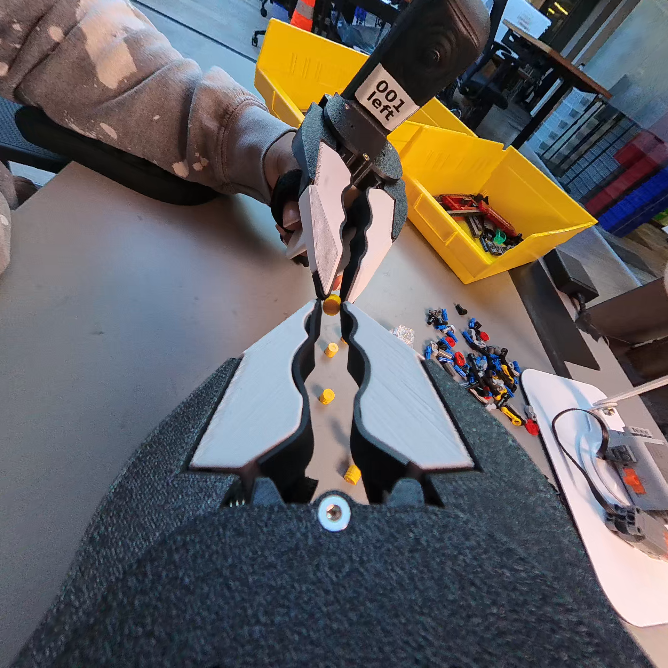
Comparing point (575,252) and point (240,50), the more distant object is point (575,252).
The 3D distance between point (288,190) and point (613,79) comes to 6.4 metres.
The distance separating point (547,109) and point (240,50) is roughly 2.7 metres.
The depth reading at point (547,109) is 2.5 metres.
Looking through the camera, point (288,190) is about 0.2 metres away.
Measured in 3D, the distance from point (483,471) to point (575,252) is 3.8 metres.
